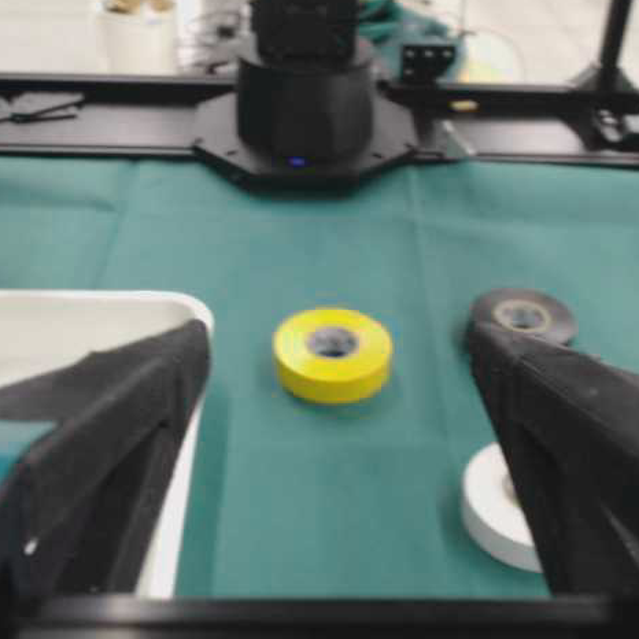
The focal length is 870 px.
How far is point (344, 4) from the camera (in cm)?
75.3
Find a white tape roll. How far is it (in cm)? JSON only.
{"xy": [494, 519], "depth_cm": 44.6}
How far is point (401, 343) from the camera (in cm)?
59.4
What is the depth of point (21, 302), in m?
0.548
